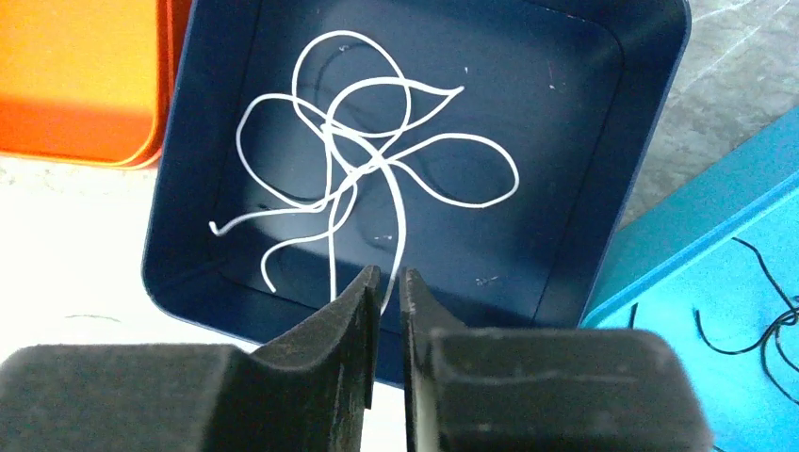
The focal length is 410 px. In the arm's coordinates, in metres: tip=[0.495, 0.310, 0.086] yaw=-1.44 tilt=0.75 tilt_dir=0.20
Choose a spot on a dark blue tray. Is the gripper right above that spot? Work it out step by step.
Dark blue tray: at (562, 65)
Where the gripper would land: (405, 243)
Gap right in the picture ≈ 0.078 m
Gap up in the picture ≈ 0.091 m
Picture right, in the arm's axes = (cos(yaw), sin(yaw)) = (cos(-1.44), sin(-1.44)) = (0.130, -0.991)
Picture up, in the arm's axes = (-sin(yaw), cos(yaw)) = (0.991, 0.130)
Move = gap right × picture right + gap up × picture up = 0.078 × (0.130, -0.991) + 0.091 × (0.991, 0.130) = (0.100, -0.065) m
Goal = tip + move = (0.495, 0.310) + (0.100, -0.065) = (0.595, 0.245) m
Length of the move = √(0.100² + (-0.065)²) = 0.119 m
Lined up (within 0.02 m)? 0.119 ≥ 0.02, so no
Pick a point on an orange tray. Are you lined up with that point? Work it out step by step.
Orange tray: at (89, 51)
Where the gripper would land: (405, 243)
Gap right in the picture ≈ -0.166 m
Gap up in the picture ≈ 0.102 m
Picture right, in the arm's axes = (cos(yaw), sin(yaw)) = (cos(-1.44), sin(-1.44)) = (0.130, -0.991)
Picture up, in the arm's axes = (-sin(yaw), cos(yaw)) = (0.991, 0.130)
Move = gap right × picture right + gap up × picture up = -0.166 × (0.130, -0.991) + 0.102 × (0.991, 0.130) = (0.080, 0.178) m
Goal = tip + move = (0.495, 0.310) + (0.080, 0.178) = (0.575, 0.488) m
Length of the move = √(0.080² + 0.178²) = 0.195 m
Lined up (within 0.02 m)? 0.195 ≥ 0.02, so no
